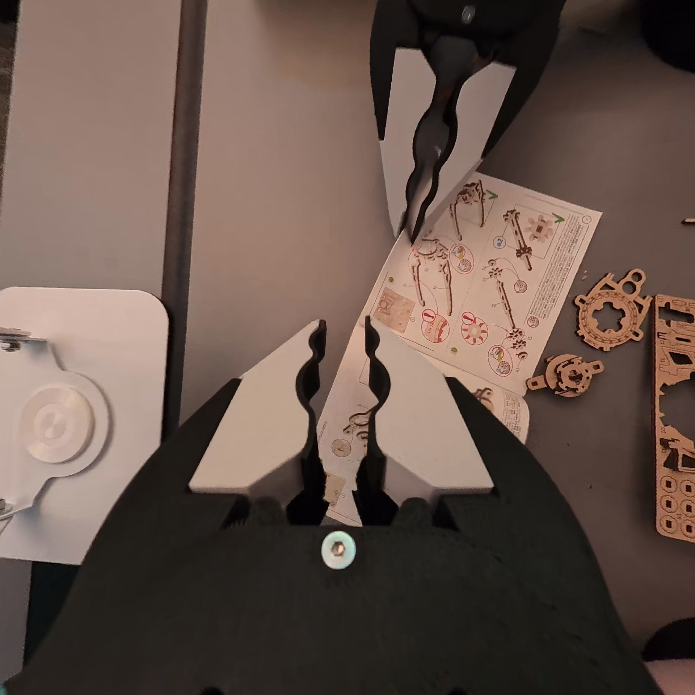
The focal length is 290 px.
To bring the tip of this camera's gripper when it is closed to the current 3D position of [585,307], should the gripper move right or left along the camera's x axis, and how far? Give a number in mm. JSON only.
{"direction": "right", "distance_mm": 182}

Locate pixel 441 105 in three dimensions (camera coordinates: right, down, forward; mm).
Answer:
(77, -198, 238)

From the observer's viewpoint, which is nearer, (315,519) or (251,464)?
(251,464)

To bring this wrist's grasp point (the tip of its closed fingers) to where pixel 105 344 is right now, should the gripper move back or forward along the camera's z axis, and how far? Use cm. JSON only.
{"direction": "forward", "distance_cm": 9.2}

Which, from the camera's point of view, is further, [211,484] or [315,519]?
[315,519]

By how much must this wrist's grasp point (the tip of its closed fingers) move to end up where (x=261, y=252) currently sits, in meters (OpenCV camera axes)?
(-0.071, -0.065, 0.091)

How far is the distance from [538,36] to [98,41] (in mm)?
359

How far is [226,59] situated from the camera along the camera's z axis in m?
0.253

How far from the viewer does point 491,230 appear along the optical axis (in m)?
0.232

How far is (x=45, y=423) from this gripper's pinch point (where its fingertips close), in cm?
27.0

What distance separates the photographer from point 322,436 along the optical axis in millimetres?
230

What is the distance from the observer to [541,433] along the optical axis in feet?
0.731

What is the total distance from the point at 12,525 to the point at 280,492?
33.4 cm

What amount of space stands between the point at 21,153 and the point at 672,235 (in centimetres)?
54.9

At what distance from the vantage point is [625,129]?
0.749 feet

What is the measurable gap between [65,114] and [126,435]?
290 mm

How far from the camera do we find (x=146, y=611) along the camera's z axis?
4.4 cm

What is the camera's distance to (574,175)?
229 millimetres

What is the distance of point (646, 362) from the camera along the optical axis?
220 millimetres

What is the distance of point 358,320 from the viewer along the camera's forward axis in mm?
235

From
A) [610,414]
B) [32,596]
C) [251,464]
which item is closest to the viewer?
[251,464]

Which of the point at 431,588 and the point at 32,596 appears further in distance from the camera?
the point at 32,596

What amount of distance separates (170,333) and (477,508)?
26.1 centimetres

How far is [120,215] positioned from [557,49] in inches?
15.25

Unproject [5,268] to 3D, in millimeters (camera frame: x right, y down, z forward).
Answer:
(-303, -70, 258)

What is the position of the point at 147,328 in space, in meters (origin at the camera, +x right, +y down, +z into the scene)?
(-0.167, -0.016, 0.244)

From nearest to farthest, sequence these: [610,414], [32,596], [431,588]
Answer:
[431,588] < [610,414] < [32,596]
